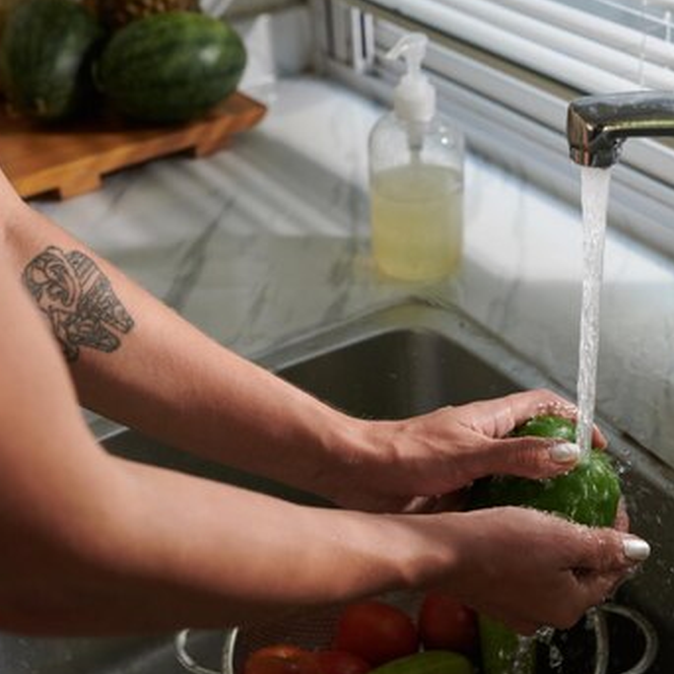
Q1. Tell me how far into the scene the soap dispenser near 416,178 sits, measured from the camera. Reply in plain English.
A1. By my estimate, the soap dispenser near 416,178 is 157 cm from the camera.

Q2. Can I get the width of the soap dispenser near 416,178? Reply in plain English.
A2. To fit around the soap dispenser near 416,178, the fingers should spread 7 cm.

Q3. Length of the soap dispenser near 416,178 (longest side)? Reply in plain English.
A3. The actual length of the soap dispenser near 416,178 is close to 20 cm.

